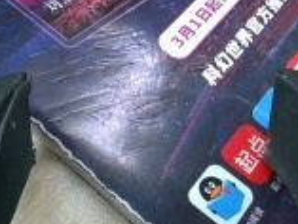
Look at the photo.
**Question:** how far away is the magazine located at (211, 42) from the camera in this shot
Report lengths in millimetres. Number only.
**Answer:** 124

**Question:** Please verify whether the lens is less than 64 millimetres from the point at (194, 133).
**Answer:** No

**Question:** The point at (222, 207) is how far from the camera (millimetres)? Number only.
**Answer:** 104

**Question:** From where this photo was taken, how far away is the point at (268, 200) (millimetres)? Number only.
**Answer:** 105

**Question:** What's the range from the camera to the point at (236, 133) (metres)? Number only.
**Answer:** 0.112

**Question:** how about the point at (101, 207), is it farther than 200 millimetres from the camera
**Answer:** No

